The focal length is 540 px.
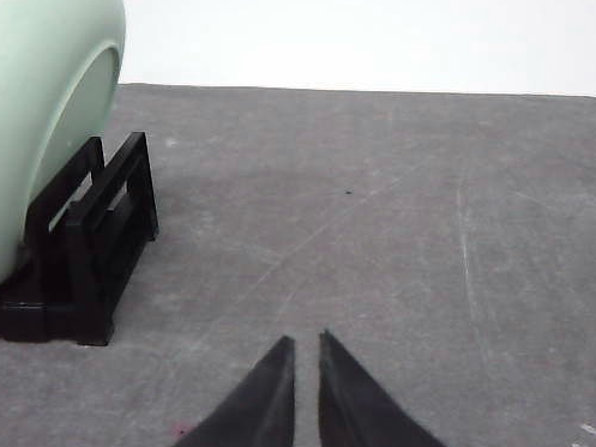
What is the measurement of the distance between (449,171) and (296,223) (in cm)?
17.3

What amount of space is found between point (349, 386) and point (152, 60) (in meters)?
0.669

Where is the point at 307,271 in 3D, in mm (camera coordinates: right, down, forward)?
(6, 32, 360)

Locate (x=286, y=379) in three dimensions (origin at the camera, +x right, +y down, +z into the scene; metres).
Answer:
(-0.002, 0.029, 0.102)

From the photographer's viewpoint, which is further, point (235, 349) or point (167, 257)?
point (167, 257)

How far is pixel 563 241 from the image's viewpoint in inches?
15.80

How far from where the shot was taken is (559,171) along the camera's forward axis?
50.5 centimetres

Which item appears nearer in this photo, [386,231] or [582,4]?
[386,231]

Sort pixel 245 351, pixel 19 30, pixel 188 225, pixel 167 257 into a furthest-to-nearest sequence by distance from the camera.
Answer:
pixel 188 225
pixel 167 257
pixel 245 351
pixel 19 30

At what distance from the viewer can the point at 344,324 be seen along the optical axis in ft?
1.041

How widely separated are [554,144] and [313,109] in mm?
264

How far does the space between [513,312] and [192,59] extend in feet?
1.704

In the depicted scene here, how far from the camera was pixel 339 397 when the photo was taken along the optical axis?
0.307 ft

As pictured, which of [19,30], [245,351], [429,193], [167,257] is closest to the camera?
[19,30]

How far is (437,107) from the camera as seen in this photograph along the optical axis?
0.656 meters

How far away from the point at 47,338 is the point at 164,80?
478mm

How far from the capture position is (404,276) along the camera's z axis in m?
0.359

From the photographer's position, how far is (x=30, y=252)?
0.903ft

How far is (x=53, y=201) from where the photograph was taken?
27.3 centimetres

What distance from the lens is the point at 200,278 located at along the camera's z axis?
1.151 ft

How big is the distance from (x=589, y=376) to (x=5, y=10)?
323 millimetres

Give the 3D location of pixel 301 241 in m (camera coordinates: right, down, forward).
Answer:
(0.003, 0.013, 0.392)

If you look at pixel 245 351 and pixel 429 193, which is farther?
pixel 429 193
